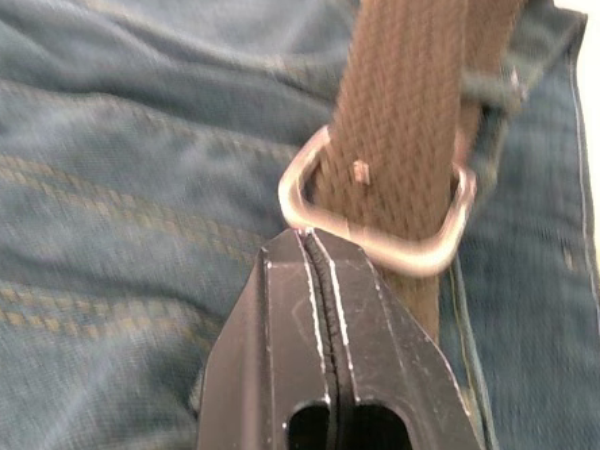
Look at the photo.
viewer distance to the buckle at pixel (410, 254)	0.11 m
the surface at (511, 211) vs the surface at (37, 384) farther	the surface at (511, 211)
depth of the surface at (38, 214)	0.13 m
the surface at (6, 389) distance from viewpoint	0.10 m
